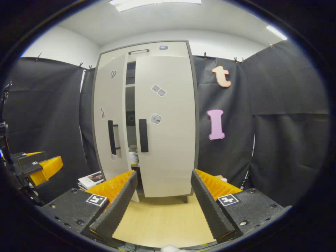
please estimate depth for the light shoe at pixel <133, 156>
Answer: 50.9 centimetres
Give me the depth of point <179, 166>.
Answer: 46.6 centimetres
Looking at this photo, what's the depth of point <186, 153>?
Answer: 46.9 centimetres
